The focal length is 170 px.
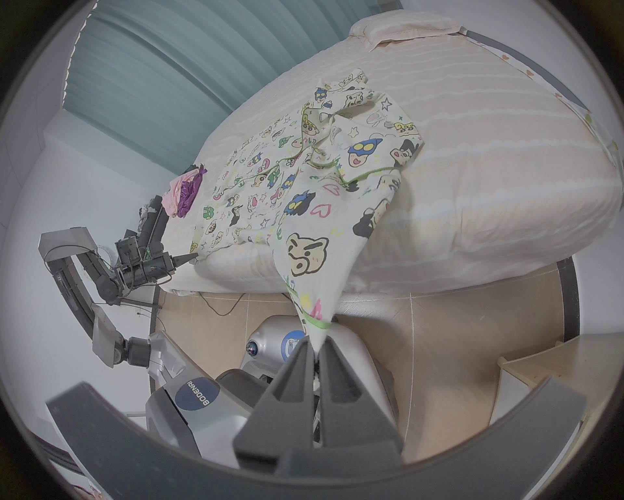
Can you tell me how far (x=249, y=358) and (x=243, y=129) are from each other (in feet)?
3.063

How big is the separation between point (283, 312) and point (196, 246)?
0.485 meters

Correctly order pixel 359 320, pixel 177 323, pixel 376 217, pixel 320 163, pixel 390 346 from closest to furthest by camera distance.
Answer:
pixel 376 217, pixel 320 163, pixel 390 346, pixel 359 320, pixel 177 323

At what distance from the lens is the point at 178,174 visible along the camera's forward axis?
2.107 m

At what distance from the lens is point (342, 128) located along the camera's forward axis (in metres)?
0.247

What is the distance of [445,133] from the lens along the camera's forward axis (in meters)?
0.173

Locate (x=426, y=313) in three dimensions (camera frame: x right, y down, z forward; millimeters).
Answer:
(368, 200, 453)

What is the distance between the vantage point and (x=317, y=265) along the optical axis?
0.108m

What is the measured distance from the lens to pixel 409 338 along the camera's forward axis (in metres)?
0.455

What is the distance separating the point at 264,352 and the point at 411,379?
1.530 feet

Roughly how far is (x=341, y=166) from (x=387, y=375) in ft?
1.718

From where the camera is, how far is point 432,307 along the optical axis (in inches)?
17.71

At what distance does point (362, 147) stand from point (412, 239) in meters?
0.139

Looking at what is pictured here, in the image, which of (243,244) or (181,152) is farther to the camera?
(181,152)

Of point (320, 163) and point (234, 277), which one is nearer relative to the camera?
point (320, 163)

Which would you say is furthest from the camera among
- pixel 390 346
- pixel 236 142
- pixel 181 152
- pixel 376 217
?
pixel 181 152

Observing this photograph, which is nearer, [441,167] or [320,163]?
[441,167]

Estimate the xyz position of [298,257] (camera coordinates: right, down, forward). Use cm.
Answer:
(-0.9, 0.5, 12.0)

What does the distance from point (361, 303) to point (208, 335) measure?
109.7 centimetres

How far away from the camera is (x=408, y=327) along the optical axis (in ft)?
1.541

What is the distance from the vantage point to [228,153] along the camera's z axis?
62.9 cm

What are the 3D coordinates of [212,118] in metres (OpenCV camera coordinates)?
(-1.106, -1.470, 1.409)

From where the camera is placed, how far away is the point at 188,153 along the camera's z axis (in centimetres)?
178.3
